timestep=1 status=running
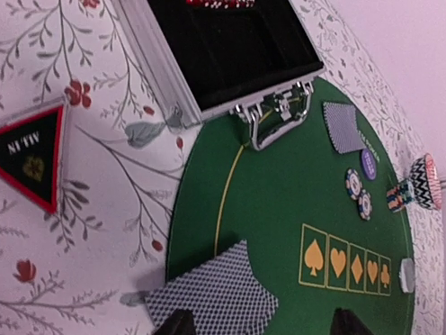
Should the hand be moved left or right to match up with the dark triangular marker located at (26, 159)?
left
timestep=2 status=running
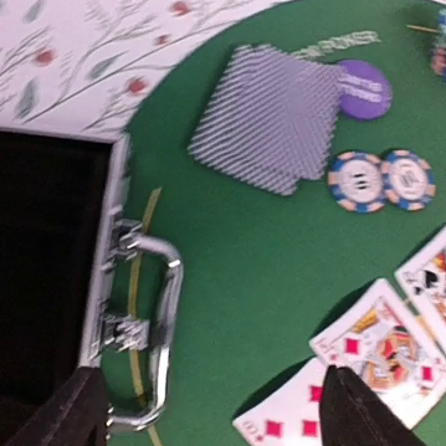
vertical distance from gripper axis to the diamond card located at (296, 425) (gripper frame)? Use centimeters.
12.4 down
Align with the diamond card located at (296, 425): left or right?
right
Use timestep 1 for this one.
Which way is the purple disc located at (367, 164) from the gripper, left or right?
right
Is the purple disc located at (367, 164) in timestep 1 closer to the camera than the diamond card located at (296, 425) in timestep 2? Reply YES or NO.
NO.
